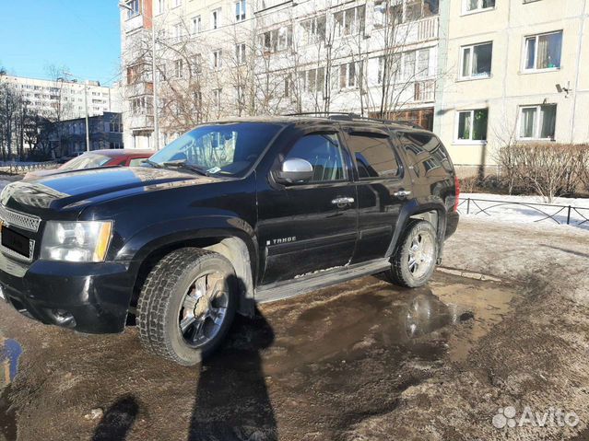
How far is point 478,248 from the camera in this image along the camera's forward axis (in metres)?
7.51

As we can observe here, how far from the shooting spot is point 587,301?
493 centimetres

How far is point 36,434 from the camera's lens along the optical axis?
2.55m

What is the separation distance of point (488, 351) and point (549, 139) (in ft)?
63.7

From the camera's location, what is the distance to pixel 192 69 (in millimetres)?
21239

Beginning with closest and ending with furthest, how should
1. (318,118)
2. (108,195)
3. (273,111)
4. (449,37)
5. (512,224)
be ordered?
1. (108,195)
2. (318,118)
3. (512,224)
4. (273,111)
5. (449,37)

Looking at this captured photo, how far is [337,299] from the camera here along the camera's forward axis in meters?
4.91

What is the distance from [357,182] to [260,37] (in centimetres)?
1907

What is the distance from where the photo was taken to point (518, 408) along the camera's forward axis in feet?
9.40

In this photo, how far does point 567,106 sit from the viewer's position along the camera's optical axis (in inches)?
754

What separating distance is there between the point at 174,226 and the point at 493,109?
2165cm

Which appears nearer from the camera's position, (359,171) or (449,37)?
(359,171)

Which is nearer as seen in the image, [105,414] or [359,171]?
[105,414]

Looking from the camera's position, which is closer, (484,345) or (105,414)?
(105,414)

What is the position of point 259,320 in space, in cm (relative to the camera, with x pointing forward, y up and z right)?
(427, -95, -33)

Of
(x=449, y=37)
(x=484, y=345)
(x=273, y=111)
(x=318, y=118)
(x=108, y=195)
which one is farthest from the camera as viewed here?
(x=449, y=37)

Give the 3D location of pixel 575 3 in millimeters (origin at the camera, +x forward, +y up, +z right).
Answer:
(18675, 9044, 11687)

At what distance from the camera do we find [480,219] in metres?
11.0

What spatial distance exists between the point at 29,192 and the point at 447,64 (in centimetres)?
2303

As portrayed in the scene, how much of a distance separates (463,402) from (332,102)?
2303cm

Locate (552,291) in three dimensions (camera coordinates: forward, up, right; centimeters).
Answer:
(527, -83, 303)

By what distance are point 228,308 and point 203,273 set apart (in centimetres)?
40

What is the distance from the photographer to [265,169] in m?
3.69
